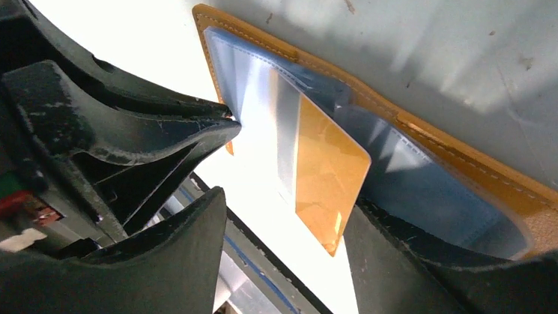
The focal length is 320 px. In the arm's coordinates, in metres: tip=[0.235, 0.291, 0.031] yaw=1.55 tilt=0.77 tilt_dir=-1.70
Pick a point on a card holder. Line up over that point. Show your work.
Card holder: pixel (512, 219)
Going straight down, the gripper lands at: (297, 180)
Gap right in the picture: about 0.075 m
Gap up in the picture: about 0.044 m (measured in the arm's xy plane; from this camera angle, the point appears below the landing spot)
Picture right, in the arm's axes = (cos(yaw), sin(yaw)) = (cos(1.55), sin(1.55)) = (0.021, 1.000)
Picture up, in the arm's axes = (-sin(yaw), cos(yaw)) = (-1.000, 0.021)
Move = gap right * picture right + gap up * picture up = 0.075 * (0.021, 1.000) + 0.044 * (-1.000, 0.021) = (-0.042, 0.076) m
New position = tip + move = (0.235, 0.291) + (-0.042, 0.076) = (0.193, 0.367) m
Distance to move = sqrt((-0.042)^2 + 0.076^2) = 0.087 m
Lined up already (within 0.02 m)? 0.087 >= 0.02, so no
